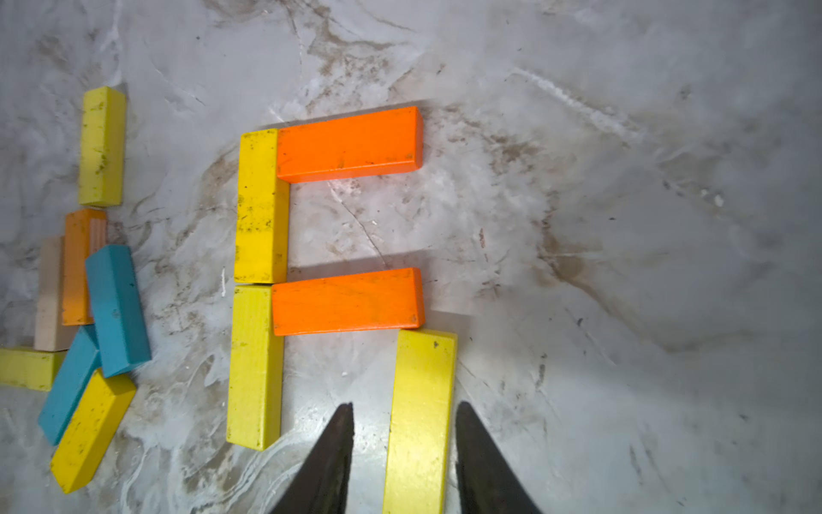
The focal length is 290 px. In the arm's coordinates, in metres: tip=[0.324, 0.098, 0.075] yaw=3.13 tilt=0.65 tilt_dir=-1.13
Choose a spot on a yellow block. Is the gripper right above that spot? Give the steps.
Yellow block: at (426, 348)
Going straight down, the gripper lands at: (436, 379)
Gap right in the picture ≈ -0.005 m
Gap up in the picture ≈ 0.013 m
Picture right, in the arm's axes = (cos(yaw), sin(yaw)) = (cos(3.13), sin(3.13)) = (-1.000, 0.012)
Picture up, in the arm's axes = (-sin(yaw), cos(yaw)) = (-0.012, -1.000)
Move = gap right × picture right + gap up × picture up = -0.005 × (-1.000, 0.012) + 0.013 × (-0.012, -1.000) = (0.005, -0.013) m
New position = tip + move = (0.324, 0.098) + (0.005, -0.013) = (0.329, 0.085) m
Distance to move = √(0.005² + (-0.013)²) = 0.014 m
Lined up (within 0.02 m)? 0.014 < 0.02, so yes
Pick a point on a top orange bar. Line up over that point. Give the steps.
Top orange bar: at (364, 145)
Going straight down, the gripper lands at: (436, 379)
Gap right in the picture ≈ -0.039 m
Gap up in the picture ≈ 0.114 m
Picture right, in the arm's axes = (cos(yaw), sin(yaw)) = (cos(3.13), sin(3.13)) = (-1.000, 0.012)
Picture up, in the arm's axes = (-sin(yaw), cos(yaw)) = (-0.012, -1.000)
Move = gap right × picture right + gap up × picture up = -0.039 × (-1.000, 0.012) + 0.114 × (-0.012, -1.000) = (0.038, -0.114) m
New position = tip + move = (0.324, 0.098) + (0.038, -0.114) = (0.362, -0.016) m
Distance to move = √(0.038² + (-0.114)²) = 0.120 m
Lined up to begin with (within 0.02 m)? 0.120 ≥ 0.02, so no
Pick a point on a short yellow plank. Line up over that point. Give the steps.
Short yellow plank: at (104, 100)
Going straight down, the gripper lands at: (436, 379)
Gap right in the picture ≈ -0.271 m
Gap up in the picture ≈ 0.180 m
Picture right, in the arm's axes = (cos(yaw), sin(yaw)) = (cos(3.13), sin(3.13)) = (-1.000, 0.012)
Picture up, in the arm's axes = (-sin(yaw), cos(yaw)) = (-0.012, -1.000)
Move = gap right × picture right + gap up × picture up = -0.271 × (-1.000, 0.012) + 0.180 × (-0.012, -1.000) = (0.269, -0.183) m
New position = tip + move = (0.324, 0.098) + (0.269, -0.183) = (0.593, -0.085) m
Distance to move = √(0.269² + (-0.183)²) = 0.325 m
Lined up to begin with (within 0.02 m)? 0.325 ≥ 0.02, so no
